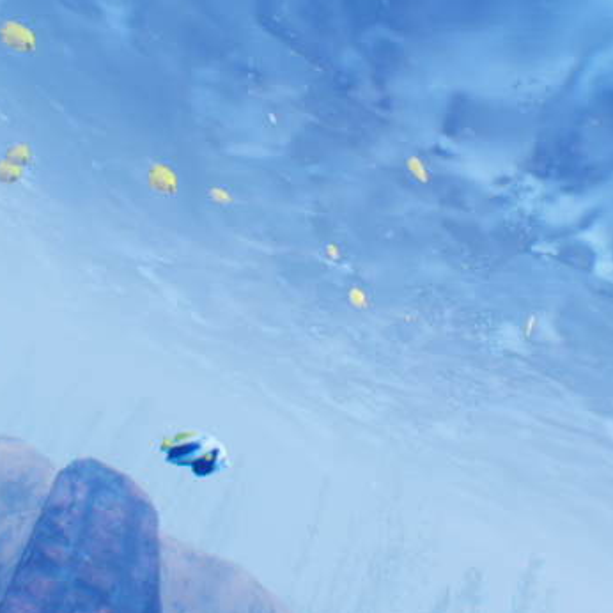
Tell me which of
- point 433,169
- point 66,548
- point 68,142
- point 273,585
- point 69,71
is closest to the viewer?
point 66,548

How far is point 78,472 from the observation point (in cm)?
945

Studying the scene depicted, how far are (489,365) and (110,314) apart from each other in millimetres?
34930

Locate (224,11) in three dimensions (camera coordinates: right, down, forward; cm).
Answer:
(-179, -640, 1142)

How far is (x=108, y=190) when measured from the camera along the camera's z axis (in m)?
23.5

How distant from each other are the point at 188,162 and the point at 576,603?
8580cm

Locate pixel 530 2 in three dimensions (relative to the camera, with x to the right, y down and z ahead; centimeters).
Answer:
(359, -489, 858)

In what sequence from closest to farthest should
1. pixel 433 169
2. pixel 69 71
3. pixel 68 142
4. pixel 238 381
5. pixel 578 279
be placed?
1. pixel 433 169
2. pixel 578 279
3. pixel 69 71
4. pixel 68 142
5. pixel 238 381

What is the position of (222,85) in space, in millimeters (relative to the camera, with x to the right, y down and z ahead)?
(-2167, -5681, 13794)

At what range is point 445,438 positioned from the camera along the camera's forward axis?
35612 millimetres

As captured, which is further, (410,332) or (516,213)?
(410,332)

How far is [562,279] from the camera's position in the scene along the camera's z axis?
15286 mm

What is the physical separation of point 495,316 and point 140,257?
19.0 meters

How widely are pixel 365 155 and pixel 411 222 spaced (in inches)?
110

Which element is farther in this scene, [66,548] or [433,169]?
[433,169]

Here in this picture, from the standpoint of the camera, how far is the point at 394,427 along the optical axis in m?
39.1

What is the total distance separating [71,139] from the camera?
20.5 meters

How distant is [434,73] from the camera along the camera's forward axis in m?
10.7

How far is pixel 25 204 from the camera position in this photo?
100 ft

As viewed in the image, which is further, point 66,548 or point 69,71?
point 69,71

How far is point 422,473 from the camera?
49.2 metres

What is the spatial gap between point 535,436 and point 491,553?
54749 mm

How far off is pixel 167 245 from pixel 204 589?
17.8 m
